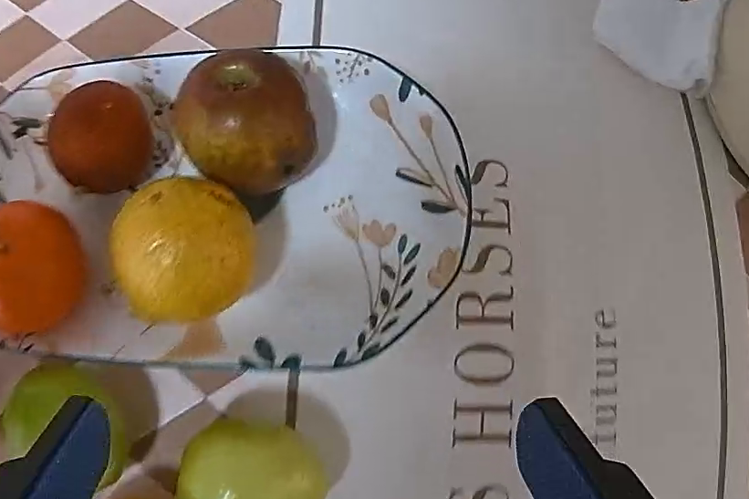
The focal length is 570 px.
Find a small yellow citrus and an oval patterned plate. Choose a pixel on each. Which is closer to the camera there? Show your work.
Small yellow citrus: pixel (180, 244), depth ≈ 20.9 cm
Oval patterned plate: pixel (362, 244), depth ≈ 26.0 cm
Comparison: 20.9 < 26.0
Answer: small yellow citrus
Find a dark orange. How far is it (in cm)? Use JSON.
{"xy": [98, 133], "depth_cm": 23.4}
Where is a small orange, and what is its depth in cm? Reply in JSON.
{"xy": [23, 261], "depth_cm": 22.1}
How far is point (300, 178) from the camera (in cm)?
27.3
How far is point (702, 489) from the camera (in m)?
0.217
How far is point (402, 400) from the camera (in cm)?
24.6
